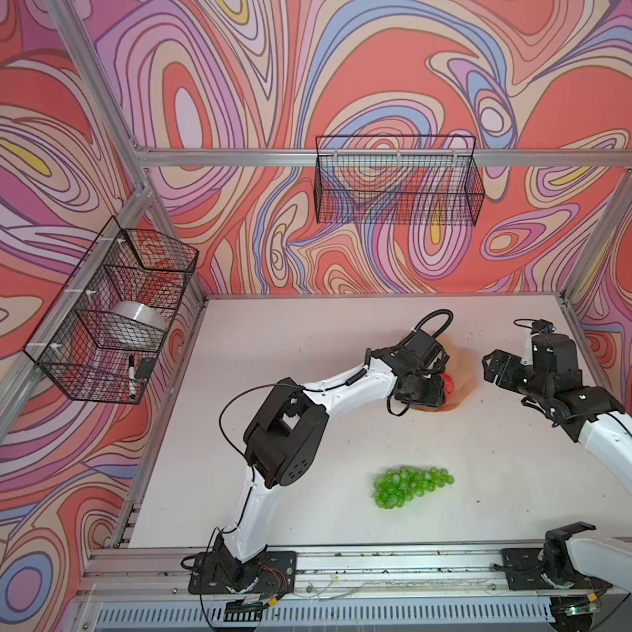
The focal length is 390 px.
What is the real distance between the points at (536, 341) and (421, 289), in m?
0.663
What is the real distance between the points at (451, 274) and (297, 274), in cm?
48.8
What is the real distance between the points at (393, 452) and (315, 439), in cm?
42.2
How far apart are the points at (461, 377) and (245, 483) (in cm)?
60.5
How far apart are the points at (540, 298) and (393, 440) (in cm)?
71.3
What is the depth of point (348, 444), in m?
0.921
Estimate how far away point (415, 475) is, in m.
0.826
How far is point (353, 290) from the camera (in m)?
1.270
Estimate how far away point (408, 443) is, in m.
0.924
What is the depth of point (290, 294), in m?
1.273
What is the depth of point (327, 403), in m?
0.546
